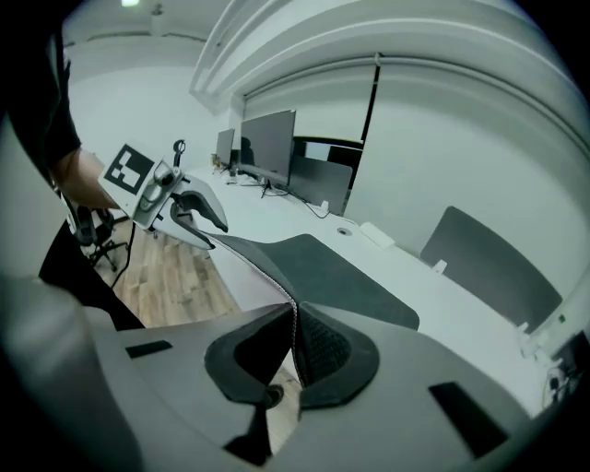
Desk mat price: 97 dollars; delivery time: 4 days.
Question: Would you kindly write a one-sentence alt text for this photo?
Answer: A fisheye view of two grippers holding a dark mat at the edge of a long white desk in an office.

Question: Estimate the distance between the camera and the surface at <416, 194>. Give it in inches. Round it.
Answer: 24 inches

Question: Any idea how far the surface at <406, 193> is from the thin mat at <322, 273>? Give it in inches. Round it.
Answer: 27 inches

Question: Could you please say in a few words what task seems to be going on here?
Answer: Handling a dark desk mat

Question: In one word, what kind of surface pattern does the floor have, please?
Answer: Woodgrain

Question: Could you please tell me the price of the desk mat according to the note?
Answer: The desk mat's price is 97 dollars.

